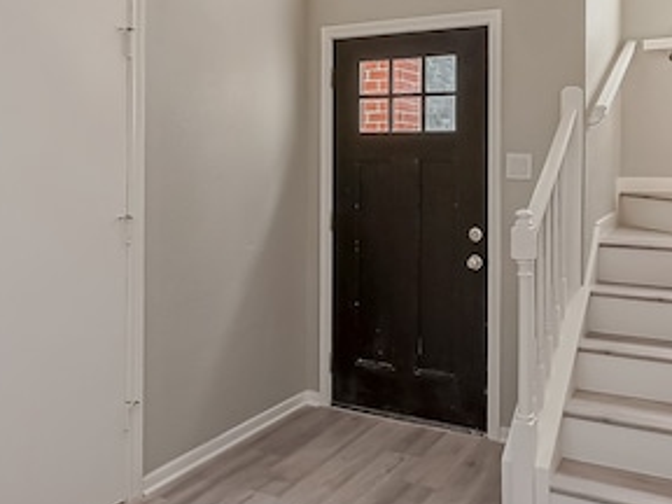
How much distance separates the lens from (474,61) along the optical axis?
359 cm

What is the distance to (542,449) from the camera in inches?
112

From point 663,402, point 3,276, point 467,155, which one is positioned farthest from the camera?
point 467,155

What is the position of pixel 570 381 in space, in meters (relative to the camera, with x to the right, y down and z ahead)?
(0.95, 0.51, 3.08)

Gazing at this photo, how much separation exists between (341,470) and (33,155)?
76.1 inches

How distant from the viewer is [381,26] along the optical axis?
3.76 m

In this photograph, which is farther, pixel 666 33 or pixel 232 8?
pixel 666 33

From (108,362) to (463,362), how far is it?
1801 mm

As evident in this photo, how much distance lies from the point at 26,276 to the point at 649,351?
2.44 metres

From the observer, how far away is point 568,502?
2.80 m

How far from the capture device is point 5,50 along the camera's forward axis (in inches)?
89.4

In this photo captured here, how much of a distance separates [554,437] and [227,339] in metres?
1.53

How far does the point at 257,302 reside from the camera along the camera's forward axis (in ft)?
12.2

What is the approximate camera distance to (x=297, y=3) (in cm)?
385

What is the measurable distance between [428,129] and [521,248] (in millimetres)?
1234

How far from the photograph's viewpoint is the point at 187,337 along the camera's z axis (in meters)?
3.27

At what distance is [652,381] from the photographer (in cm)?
302

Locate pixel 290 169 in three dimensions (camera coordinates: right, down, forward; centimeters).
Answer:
(-25, -47, 390)

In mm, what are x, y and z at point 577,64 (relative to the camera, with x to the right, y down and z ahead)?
(1148, -906, 3386)

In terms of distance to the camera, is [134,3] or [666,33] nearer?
[134,3]

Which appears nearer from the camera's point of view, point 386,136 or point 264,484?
point 264,484

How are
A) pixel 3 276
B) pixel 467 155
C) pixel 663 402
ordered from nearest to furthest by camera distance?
pixel 3 276 < pixel 663 402 < pixel 467 155

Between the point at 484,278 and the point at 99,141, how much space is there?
2.00 meters
